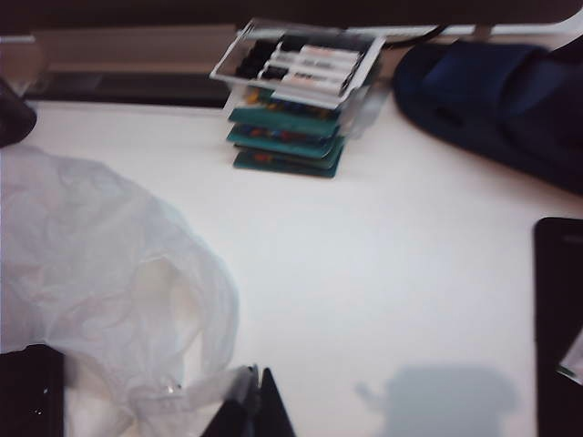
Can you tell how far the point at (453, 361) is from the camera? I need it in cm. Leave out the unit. 34.6
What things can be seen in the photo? Markers in a clear case, stacked green packets, a white plastic bag, a dark blue item and black objects.
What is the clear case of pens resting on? It is resting on a stack of green packets.
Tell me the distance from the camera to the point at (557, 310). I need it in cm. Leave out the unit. 34.6
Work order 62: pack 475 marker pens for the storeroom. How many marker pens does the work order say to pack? The work order says to pack 475 marker pens.
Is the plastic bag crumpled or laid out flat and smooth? The plastic bag is crumpled.
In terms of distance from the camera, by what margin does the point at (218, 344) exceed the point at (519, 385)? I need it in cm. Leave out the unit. 6.9
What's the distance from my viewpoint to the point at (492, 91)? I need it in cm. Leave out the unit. 39.9
